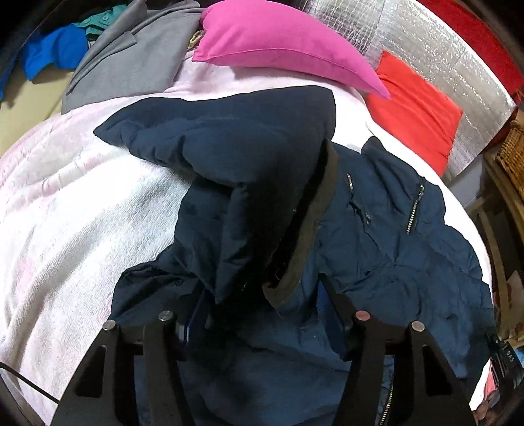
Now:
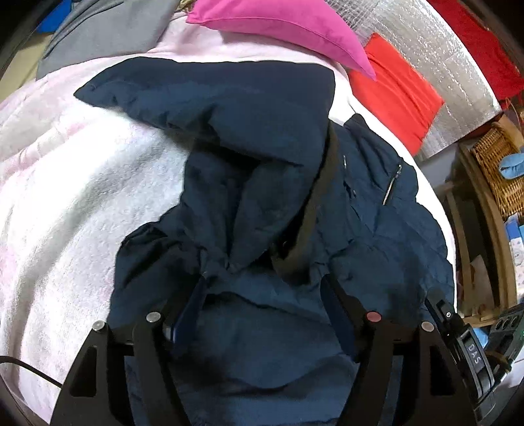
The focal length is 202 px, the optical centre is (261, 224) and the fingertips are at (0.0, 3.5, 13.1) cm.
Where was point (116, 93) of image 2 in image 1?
[123, 132]
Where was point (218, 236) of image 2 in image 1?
[204, 268]
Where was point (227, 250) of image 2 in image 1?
[212, 281]
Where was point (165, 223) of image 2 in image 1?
[162, 260]
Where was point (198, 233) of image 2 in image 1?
[189, 267]
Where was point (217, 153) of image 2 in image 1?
[213, 188]
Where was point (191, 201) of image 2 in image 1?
[183, 236]
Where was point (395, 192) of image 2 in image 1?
[419, 216]
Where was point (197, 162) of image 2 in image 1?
[192, 197]
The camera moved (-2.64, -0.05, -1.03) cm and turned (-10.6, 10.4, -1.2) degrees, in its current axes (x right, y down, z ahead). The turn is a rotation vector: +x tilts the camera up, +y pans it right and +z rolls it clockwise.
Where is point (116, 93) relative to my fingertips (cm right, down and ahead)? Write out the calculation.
Same point in image 1: (123, 132)
Lens distortion: too large to triangulate
Depth ~ 11.1 cm
Right of the camera ~ -12.6 cm
Down from the camera ~ -11.4 cm
Offset = (right, down, depth) - fingertips = (-12.6, -11.4, 11.1) - (0.0, 3.5, 13.1) = (-12.6, -14.9, -2.0) cm
Between the fingers? no
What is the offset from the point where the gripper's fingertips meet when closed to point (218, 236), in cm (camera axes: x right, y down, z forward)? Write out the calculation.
Same point in image 1: (204, 268)
Lens distortion: small
Corrected for the turn = (204, 268) rotated by (10.6, -10.4, 1.2) degrees = (163, 230)
Parallax in x = 163 - 218 = -55 px
Pixels from centre = 163 - 261 = -98 px
Depth = (focal length * move right - pixels from centre * move ahead) / parallax = (202 * (-2.64) - (-98) * (-1.03)) / (-55) = (-533.28 - 100.94) / (-55) = -634.22 / (-55) = 11.5 cm
Right of the camera = (x - centre x) * depth / focal length = (218 - 261) * 11.5 / 202 = -2.4 cm
Down from the camera = (y - centre y) * depth / focal length = (236 - 224) * 11.5 / 202 = 0.7 cm
Offset = (right, down, depth) - fingertips = (-2.4, 0.7, 11.5) - (0.0, 3.5, 13.1) = (-2.4, -2.8, -1.6) cm
Between the fingers? no
